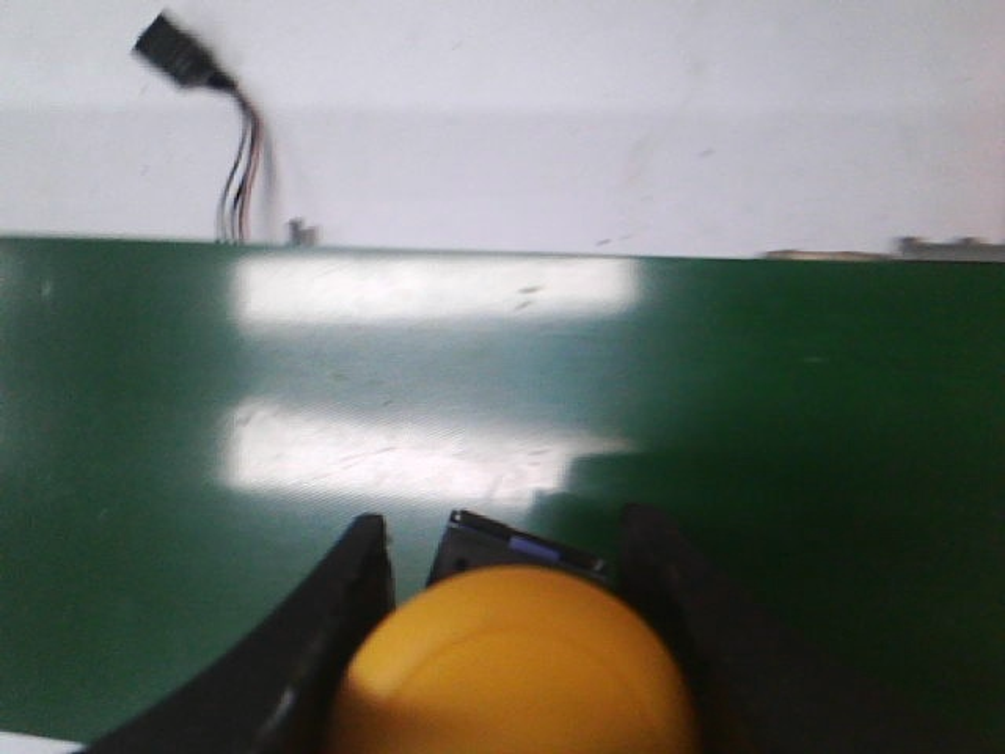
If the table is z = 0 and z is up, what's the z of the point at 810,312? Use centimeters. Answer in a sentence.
Relative to the table, the height of the point at 810,312 is 6.7 cm.
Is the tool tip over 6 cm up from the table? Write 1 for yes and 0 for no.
1.
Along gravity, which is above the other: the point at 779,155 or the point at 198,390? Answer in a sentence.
The one that's higher is the point at 198,390.
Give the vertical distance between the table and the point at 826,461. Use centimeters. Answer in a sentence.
Relative to the table, the height of the point at 826,461 is 6.4 cm.
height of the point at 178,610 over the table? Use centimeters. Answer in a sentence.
Measured up from the table, the point at 178,610 is at 6.3 cm.
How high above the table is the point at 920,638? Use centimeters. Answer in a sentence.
The point at 920,638 is 6.2 cm above the table.
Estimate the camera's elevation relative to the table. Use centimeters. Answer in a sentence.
The lens's height over the table is 28.0 cm.
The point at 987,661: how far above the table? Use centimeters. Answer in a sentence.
The point at 987,661 is 6.2 cm above the table.
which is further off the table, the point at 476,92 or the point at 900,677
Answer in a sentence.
The one that's higher is the point at 900,677.
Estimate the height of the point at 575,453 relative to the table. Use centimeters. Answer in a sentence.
Measured up from the table, the point at 575,453 is at 6.4 cm.
